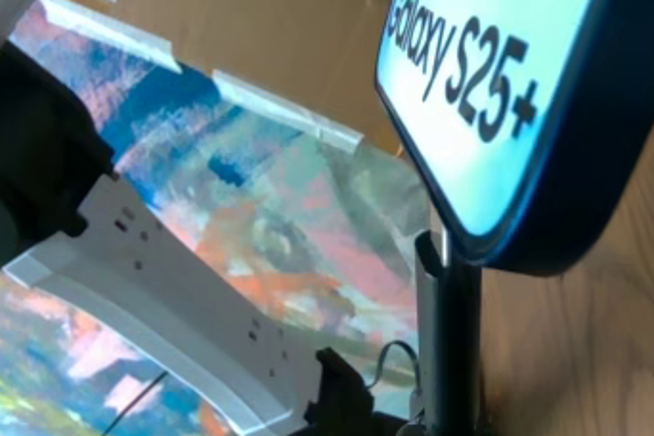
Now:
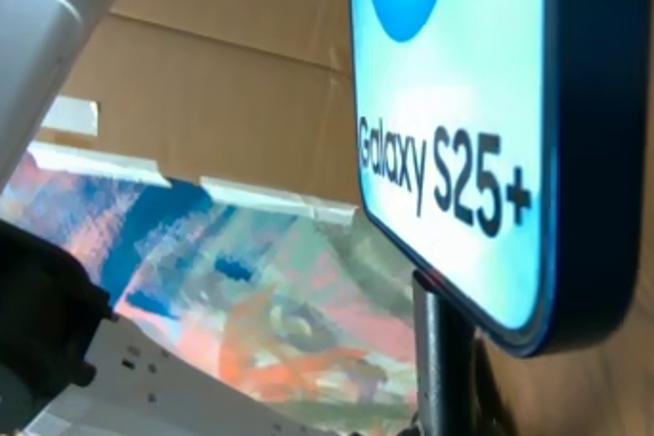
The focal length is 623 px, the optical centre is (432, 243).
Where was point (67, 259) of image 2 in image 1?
[76, 103]
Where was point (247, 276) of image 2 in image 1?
[239, 181]
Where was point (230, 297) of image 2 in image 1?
[217, 199]
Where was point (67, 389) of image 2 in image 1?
[55, 235]
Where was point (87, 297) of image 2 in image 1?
[90, 147]
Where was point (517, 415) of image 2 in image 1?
[487, 366]
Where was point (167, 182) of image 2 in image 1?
[178, 67]
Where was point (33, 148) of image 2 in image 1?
out of view
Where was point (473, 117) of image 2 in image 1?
moved
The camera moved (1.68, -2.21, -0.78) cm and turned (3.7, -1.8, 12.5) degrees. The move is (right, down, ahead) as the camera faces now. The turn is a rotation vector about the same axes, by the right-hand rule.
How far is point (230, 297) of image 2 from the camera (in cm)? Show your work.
In image 1: (217, 199)
Lens distortion: small
Corrected for the turn = (217, 199) rotated by (-3.7, 1.8, -12.5) degrees = (239, 284)
Parallax in y = 284 - 297 = -13 px
Pixels from centre = 284 - 243 = 41 px
Depth = (focal length * move down - pixels from centre * move ahead) / parallax = (623 * (-2.21) - 41 * (-0.78)) / (-13) = (-1376.83 - (-31.98)) / (-13) = -1344.85 / (-13) = 103.4 cm
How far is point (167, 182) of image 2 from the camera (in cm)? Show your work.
In image 1: (178, 67)
Lens distortion: small
Corrected for the turn = (178, 67) rotated by (-3.7, 1.8, -12.5) degrees = (177, 166)
Parallax in y = 166 - 182 = -16 px
Pixels from centre = 166 - 243 = -77 px
Depth = (focal length * move down - pixels from centre * move ahead) / parallax = (623 * (-2.21) - (-77) * (-0.78)) / (-16) = (-1376.83 - 60.06) / (-16) = -1436.89 / (-16) = 89.8 cm
